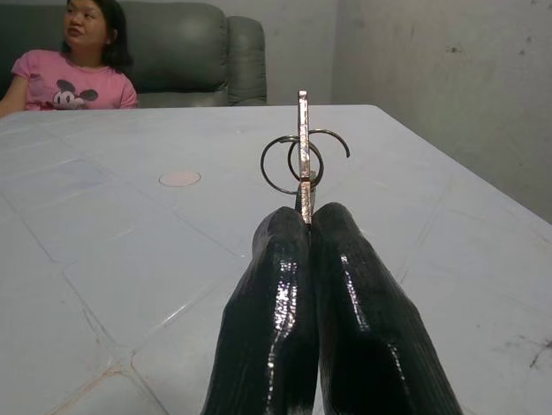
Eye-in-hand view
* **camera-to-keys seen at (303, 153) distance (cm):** 12.3
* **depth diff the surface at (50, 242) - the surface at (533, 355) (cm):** 9.1
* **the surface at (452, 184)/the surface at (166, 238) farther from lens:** surface at (452, 184)
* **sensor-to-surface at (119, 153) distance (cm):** 47.7
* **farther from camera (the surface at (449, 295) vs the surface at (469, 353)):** surface at (449, 295)
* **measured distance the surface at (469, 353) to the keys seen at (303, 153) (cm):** 15.8
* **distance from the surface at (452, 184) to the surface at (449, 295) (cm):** 20.1
